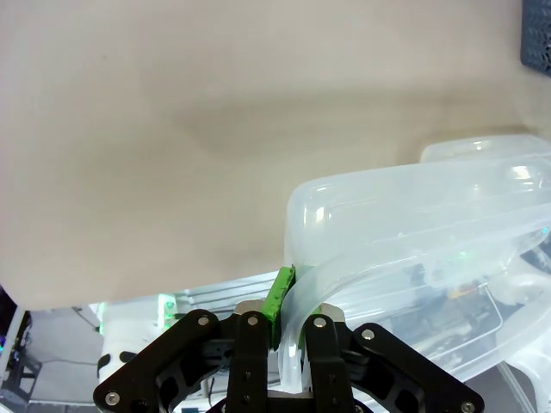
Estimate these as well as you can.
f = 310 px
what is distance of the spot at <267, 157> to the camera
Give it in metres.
0.356

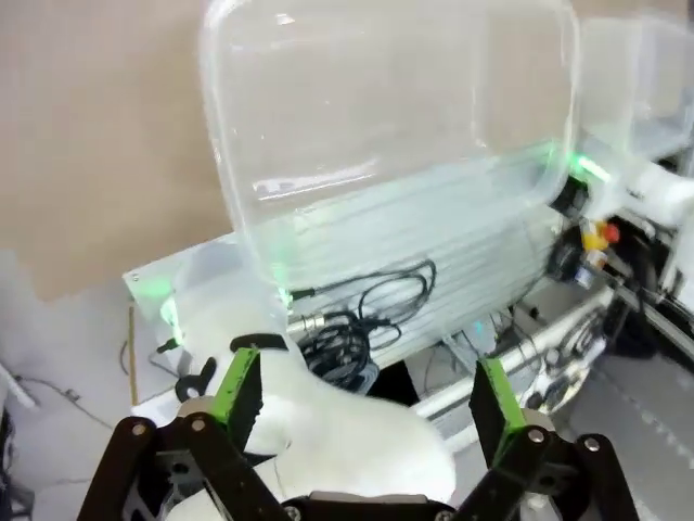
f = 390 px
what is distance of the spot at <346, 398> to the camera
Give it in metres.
0.328

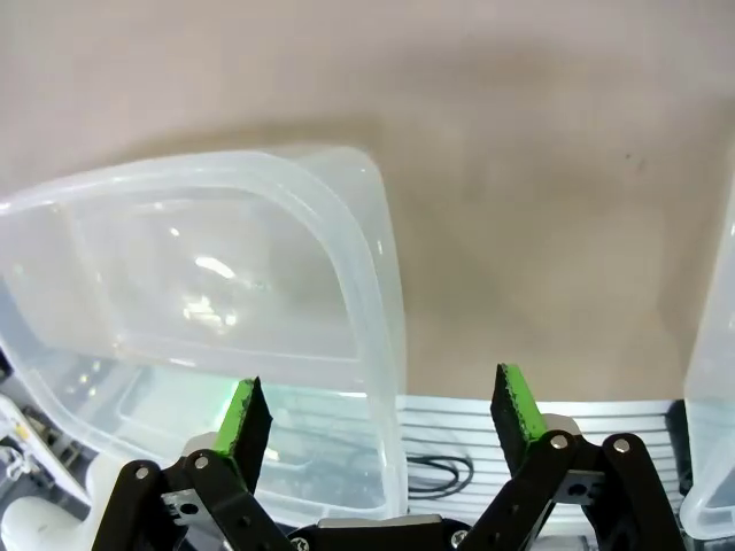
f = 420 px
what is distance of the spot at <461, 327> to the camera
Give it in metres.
0.228

